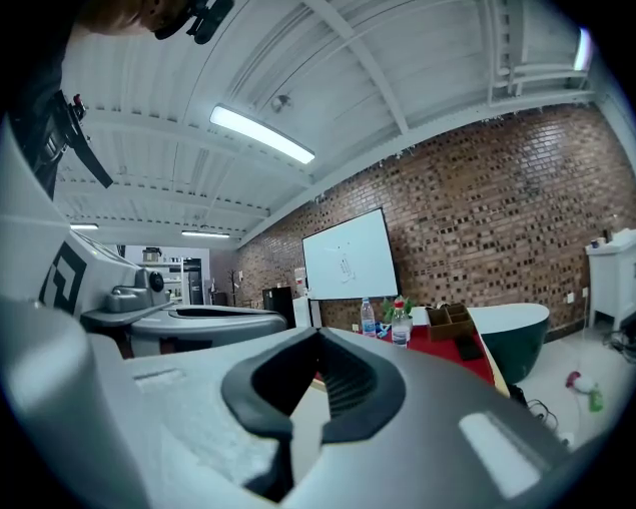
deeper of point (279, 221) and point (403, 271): point (279, 221)
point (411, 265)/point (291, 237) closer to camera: point (411, 265)
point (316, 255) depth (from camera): 2.02 m
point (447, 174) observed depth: 1.23 m
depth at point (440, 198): 1.30 m
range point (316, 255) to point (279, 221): 1.59 m
